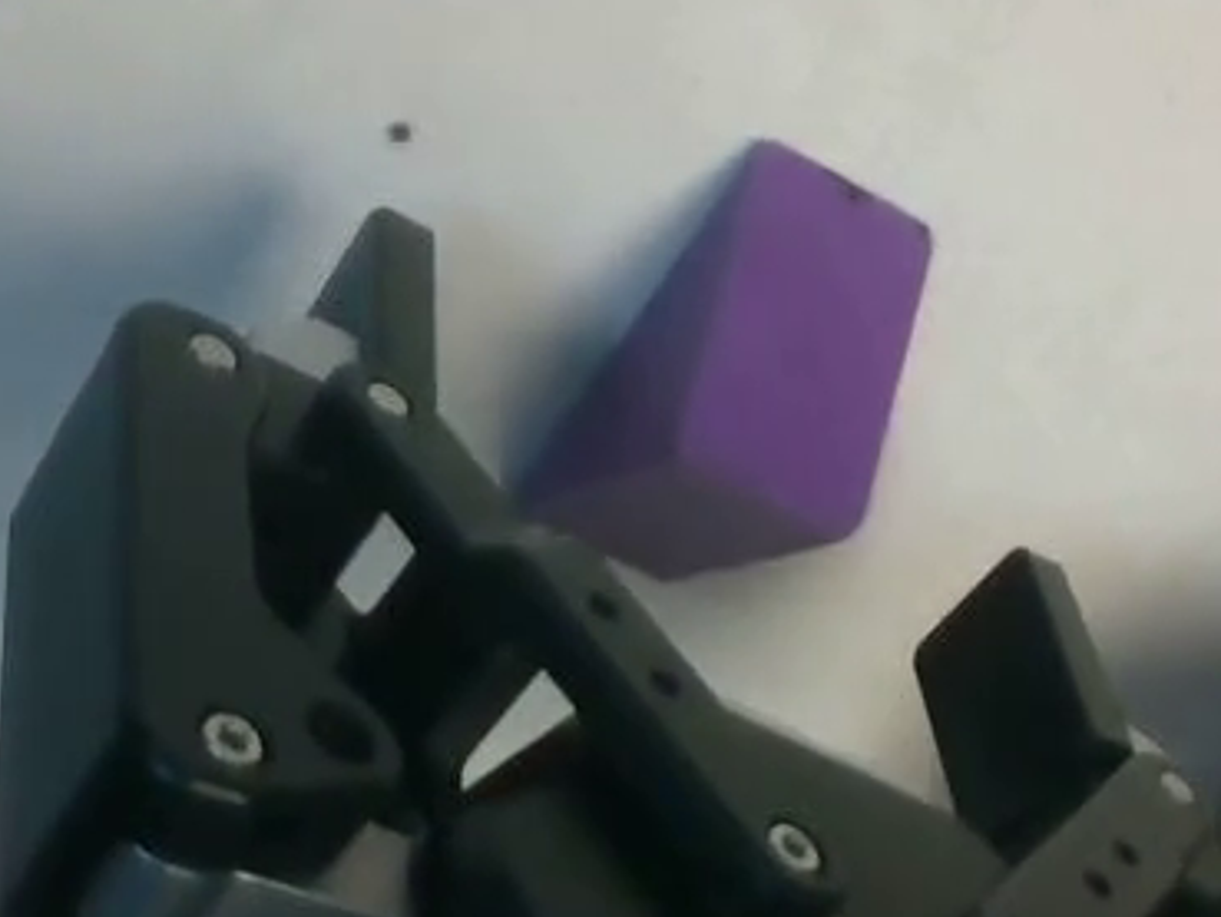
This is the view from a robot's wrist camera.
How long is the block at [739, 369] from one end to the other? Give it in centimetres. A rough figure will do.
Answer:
It's 5 centimetres long.
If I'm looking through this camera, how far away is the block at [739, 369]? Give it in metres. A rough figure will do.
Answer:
I'd estimate 0.23 metres.
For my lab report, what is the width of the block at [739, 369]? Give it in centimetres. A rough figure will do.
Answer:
3 centimetres
